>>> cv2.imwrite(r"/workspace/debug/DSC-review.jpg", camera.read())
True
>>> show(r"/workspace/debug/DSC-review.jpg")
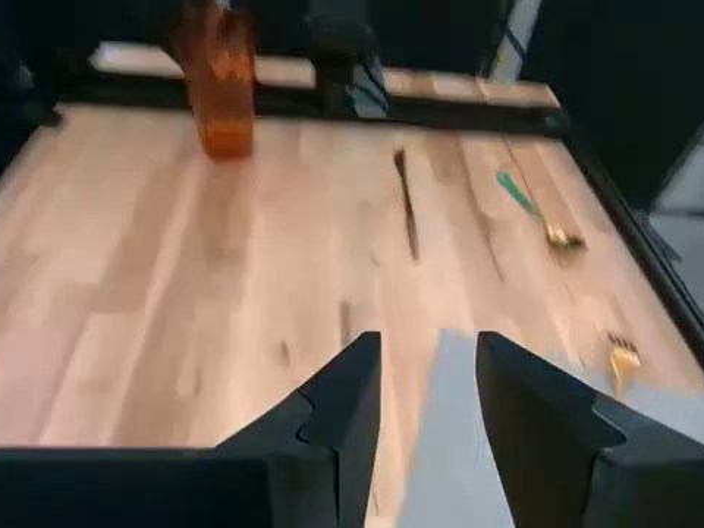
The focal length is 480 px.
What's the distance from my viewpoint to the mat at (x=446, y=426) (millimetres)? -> 390
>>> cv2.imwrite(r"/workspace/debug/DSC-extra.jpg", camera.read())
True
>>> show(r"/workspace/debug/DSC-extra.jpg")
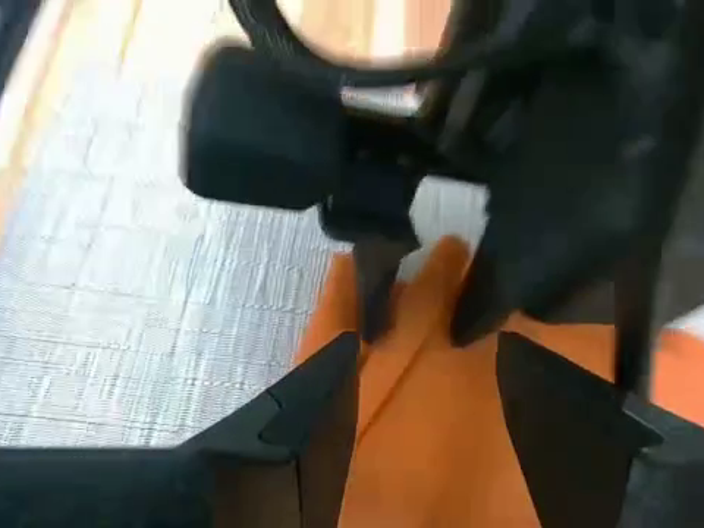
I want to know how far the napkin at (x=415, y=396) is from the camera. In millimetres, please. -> 200
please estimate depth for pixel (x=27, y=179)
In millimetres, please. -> 241
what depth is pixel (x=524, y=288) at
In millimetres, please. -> 117
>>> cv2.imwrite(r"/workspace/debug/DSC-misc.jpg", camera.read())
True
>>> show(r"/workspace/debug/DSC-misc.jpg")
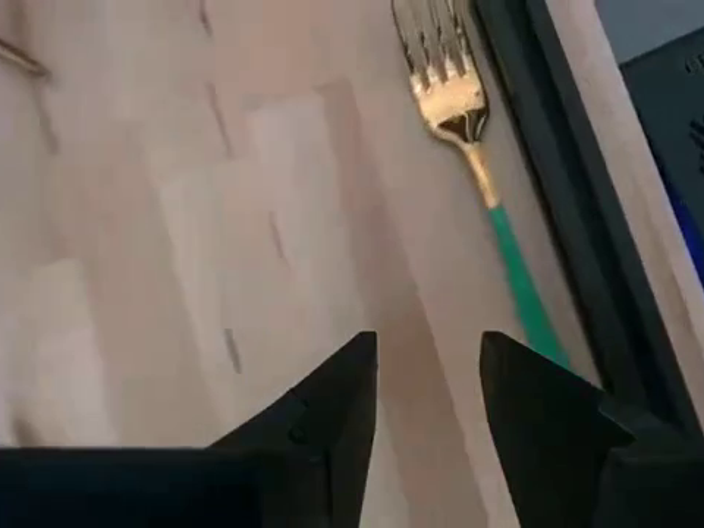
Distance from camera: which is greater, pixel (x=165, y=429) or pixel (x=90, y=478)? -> pixel (x=165, y=429)
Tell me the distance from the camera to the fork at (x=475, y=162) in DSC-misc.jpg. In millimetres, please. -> 172
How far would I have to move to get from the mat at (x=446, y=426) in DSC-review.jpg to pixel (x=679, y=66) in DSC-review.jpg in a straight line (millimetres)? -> 1644
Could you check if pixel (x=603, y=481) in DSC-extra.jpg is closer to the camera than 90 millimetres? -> Yep.
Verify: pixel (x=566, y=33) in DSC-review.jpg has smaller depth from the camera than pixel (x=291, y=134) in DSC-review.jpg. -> Nope.
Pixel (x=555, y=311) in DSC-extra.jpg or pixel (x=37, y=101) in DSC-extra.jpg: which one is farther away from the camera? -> pixel (x=37, y=101) in DSC-extra.jpg
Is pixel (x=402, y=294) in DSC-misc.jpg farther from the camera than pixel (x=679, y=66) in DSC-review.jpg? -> Nope.
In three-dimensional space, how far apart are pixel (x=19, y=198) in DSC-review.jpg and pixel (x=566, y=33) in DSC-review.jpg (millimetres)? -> 1486
